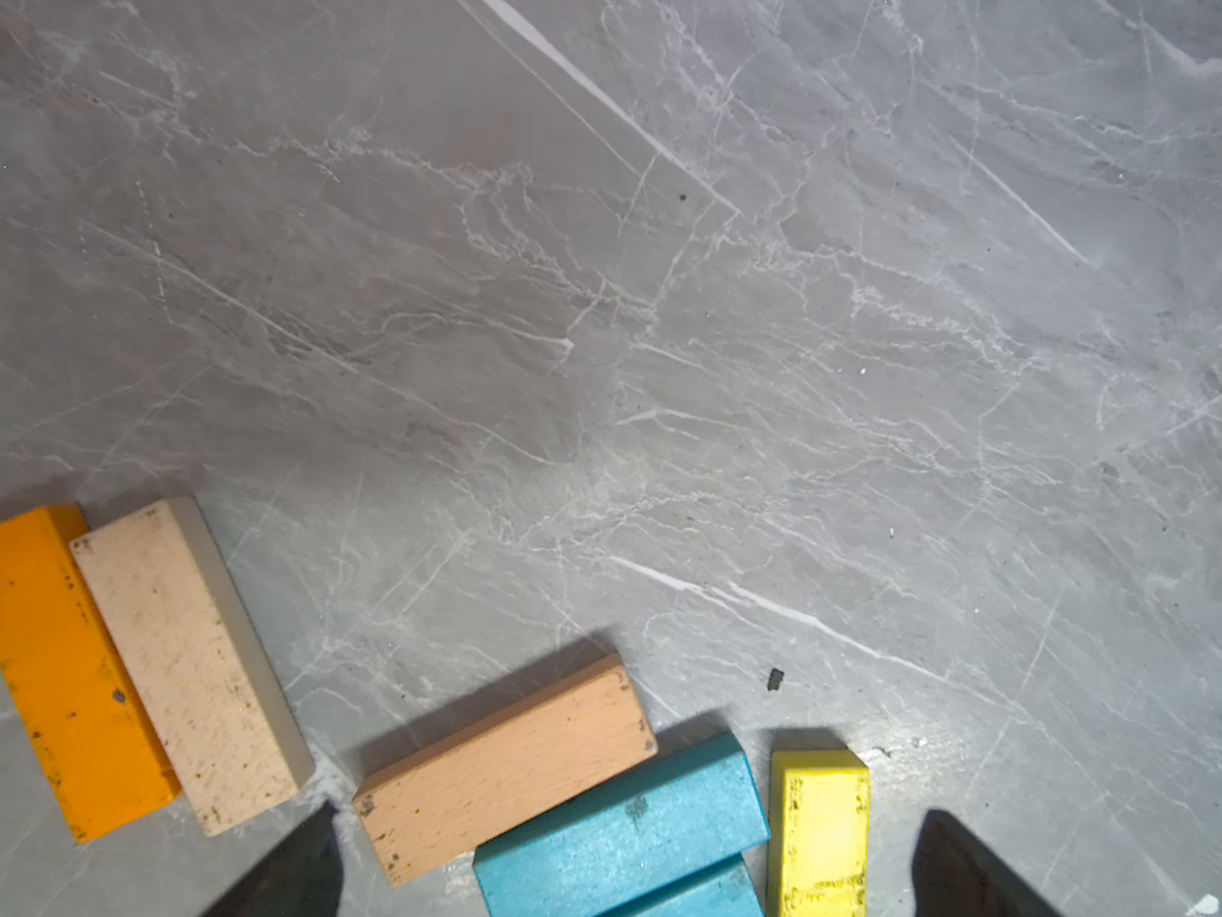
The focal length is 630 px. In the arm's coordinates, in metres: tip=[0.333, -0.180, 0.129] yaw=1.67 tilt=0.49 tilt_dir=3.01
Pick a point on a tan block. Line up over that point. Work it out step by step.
Tan block: pixel (503, 765)
Spot straight below the gripper: (594, 666)
Offset right in the picture ≈ -0.029 m
Offset up in the picture ≈ -0.026 m
Picture right, in the arm's axes = (cos(yaw), sin(yaw)) = (cos(1.67), sin(1.67)) = (-0.099, 0.995)
Picture up, in the arm's axes = (-sin(yaw), cos(yaw)) = (-0.995, -0.099)
Move = offset right × picture right + offset up × picture up = -0.029 × (-0.099, 0.995) + (-0.026) × (-0.995, -0.099) = (0.029, -0.026) m
Target = tip + move = (0.333, -0.180) + (0.029, -0.026) = (0.362, -0.206) m
Length of the move = √(0.029² + (-0.026)²) = 0.039 m
Lined up to begin with (within 0.02 m)? 0.039 ≥ 0.02, so no
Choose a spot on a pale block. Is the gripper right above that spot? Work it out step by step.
Pale block: pixel (189, 658)
Spot straight below the gripper: (594, 666)
Offset right in the picture ≈ -0.116 m
Offset up in the picture ≈ 0.008 m
Picture right, in the arm's axes = (cos(yaw), sin(yaw)) = (cos(1.67), sin(1.67)) = (-0.099, 0.995)
Picture up, in the arm's axes = (-sin(yaw), cos(yaw)) = (-0.995, -0.099)
Move = offset right × picture right + offset up × picture up = -0.116 × (-0.099, 0.995) + 0.008 × (-0.995, -0.099) = (0.004, -0.116) m
Target = tip + move = (0.333, -0.180) + (0.004, -0.116) = (0.337, -0.296) m
Length of the move = √(0.004² + (-0.116)²) = 0.116 m
Lined up (within 0.02 m)? 0.116 ≥ 0.02, so no
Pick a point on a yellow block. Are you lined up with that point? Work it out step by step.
Yellow block: pixel (817, 905)
Spot straight below the gripper: (594, 666)
Offset right in the picture ≈ 0.071 m
Offset up in the picture ≈ -0.074 m
Picture right, in the arm's axes = (cos(yaw), sin(yaw)) = (cos(1.67), sin(1.67)) = (-0.099, 0.995)
Picture up, in the arm's axes = (-sin(yaw), cos(yaw)) = (-0.995, -0.099)
Move = offset right × picture right + offset up × picture up = 0.071 × (-0.099, 0.995) + (-0.074) × (-0.995, -0.099) = (0.067, 0.078) m
Target = tip + move = (0.333, -0.180) + (0.067, 0.078) = (0.400, -0.102) m
Length of the move = √(0.067² + 0.078²) = 0.103 m
Lined up (within 0.02 m)? 0.103 ≥ 0.02, so no
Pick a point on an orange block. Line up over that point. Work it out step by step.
Orange block: pixel (56, 668)
Spot straight below the gripper: (594, 666)
Offset right in the picture ≈ -0.151 m
Offset up in the picture ≈ 0.006 m
Picture right, in the arm's axes = (cos(yaw), sin(yaw)) = (cos(1.67), sin(1.67)) = (-0.099, 0.995)
Picture up, in the arm's axes = (-sin(yaw), cos(yaw)) = (-0.995, -0.099)
Move = offset right × picture right + offset up × picture up = -0.151 × (-0.099, 0.995) + 0.006 × (-0.995, -0.099) = (0.009, -0.151) m
Target = tip + move = (0.333, -0.180) + (0.009, -0.151) = (0.342, -0.331) m
Length of the move = √(0.009² + (-0.151)²) = 0.151 m
Lined up to begin with (within 0.02 m)? 0.151 ≥ 0.02, so no
